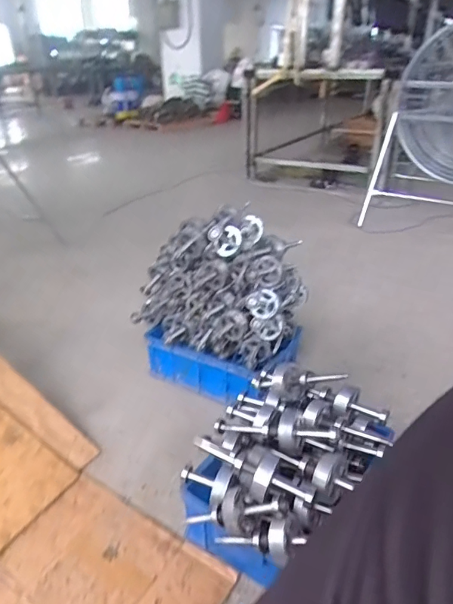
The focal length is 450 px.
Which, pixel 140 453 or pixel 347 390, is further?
pixel 140 453

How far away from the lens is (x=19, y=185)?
2112 mm

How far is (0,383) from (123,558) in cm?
55.3

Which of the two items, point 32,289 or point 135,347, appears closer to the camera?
point 135,347

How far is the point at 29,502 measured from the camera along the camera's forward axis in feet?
3.131

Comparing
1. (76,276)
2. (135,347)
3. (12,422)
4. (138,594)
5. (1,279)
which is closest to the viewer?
(138,594)

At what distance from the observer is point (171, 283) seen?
4.213 ft

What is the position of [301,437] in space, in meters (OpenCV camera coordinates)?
(0.133, 0.242, 0.805)

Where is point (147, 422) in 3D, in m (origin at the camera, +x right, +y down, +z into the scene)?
(-0.213, 0.325, 1.212)

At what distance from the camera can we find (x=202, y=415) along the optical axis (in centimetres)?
124.7

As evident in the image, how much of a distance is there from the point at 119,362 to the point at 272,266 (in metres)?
0.714

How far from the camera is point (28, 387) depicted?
3.845ft

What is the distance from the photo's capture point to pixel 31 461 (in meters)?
1.021

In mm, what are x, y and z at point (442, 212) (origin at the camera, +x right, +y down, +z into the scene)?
(1197, -494, 2532)

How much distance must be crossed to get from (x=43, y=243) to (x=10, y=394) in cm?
128.9

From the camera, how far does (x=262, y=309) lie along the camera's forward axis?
1163mm

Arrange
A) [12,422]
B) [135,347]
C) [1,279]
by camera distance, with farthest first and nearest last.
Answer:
[1,279], [135,347], [12,422]

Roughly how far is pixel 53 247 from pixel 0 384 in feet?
4.153

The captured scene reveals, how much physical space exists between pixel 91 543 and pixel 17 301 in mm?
1417

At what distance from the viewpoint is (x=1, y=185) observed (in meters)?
2.102

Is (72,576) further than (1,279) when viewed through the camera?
No

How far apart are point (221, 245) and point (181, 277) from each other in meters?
0.169

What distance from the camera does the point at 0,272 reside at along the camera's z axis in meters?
2.003
